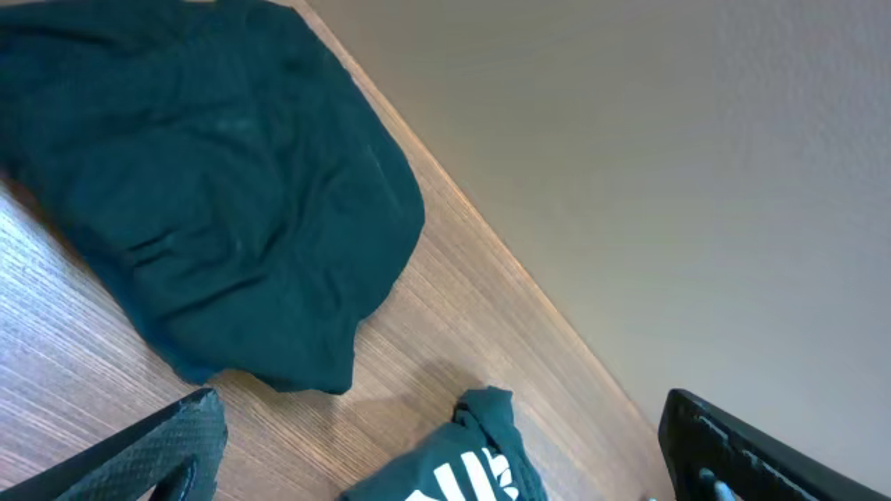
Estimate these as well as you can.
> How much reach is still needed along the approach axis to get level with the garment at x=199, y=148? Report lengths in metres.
0.233 metres or so.
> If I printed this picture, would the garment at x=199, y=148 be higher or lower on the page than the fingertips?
The garment at x=199, y=148 is higher in the picture.
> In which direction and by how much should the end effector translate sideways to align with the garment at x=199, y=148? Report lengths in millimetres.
Close to 167 millimetres left.
